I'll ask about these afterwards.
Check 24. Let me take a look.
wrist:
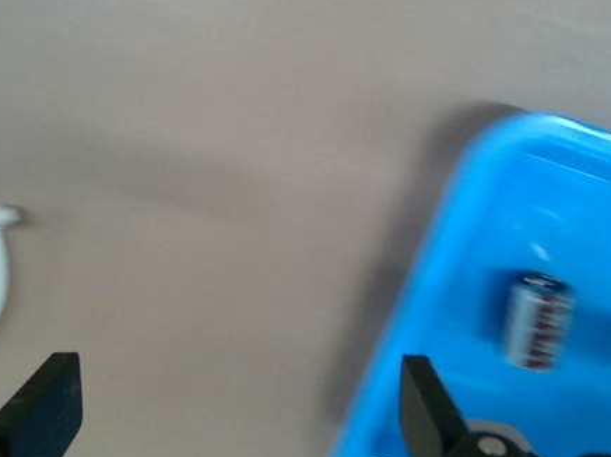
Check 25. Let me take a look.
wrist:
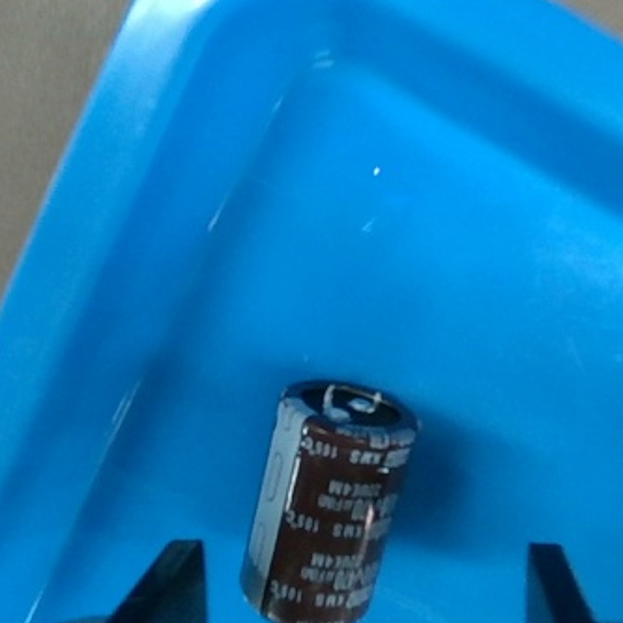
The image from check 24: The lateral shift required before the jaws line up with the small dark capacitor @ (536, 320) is 5.8 inches to the right.
